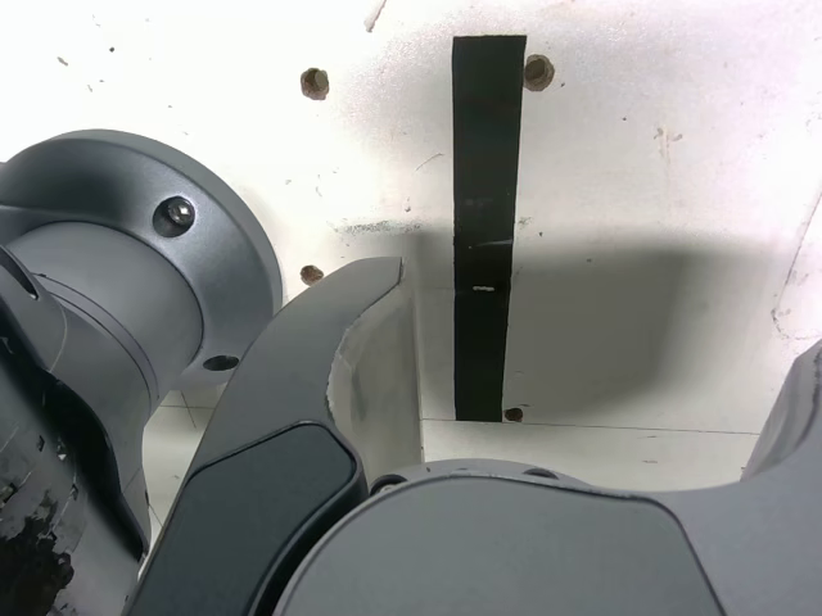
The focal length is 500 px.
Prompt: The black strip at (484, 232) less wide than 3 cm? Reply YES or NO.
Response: YES.

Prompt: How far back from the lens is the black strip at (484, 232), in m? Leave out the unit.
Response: 0.169

